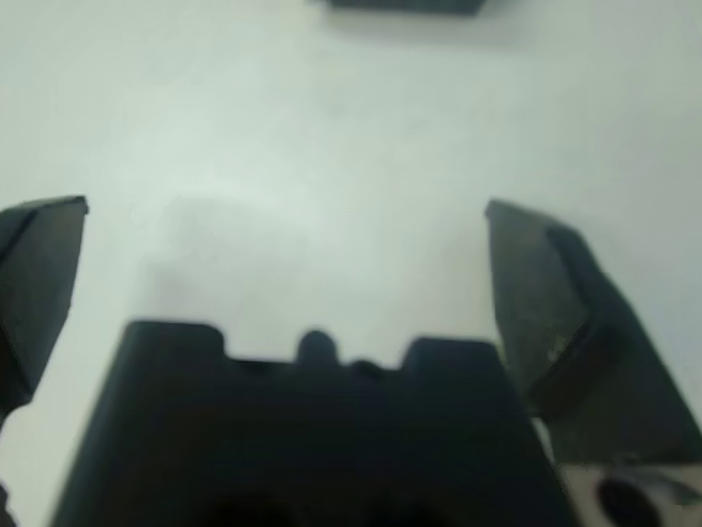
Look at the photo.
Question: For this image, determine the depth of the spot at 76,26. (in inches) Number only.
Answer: 5.9

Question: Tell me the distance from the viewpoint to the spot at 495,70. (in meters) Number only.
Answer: 0.133

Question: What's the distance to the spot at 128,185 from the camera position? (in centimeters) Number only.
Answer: 13.4

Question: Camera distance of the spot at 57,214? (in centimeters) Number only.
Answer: 8.5

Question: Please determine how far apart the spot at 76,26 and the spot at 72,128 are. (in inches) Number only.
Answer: 1.8

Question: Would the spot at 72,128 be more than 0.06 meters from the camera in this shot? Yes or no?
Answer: Yes.

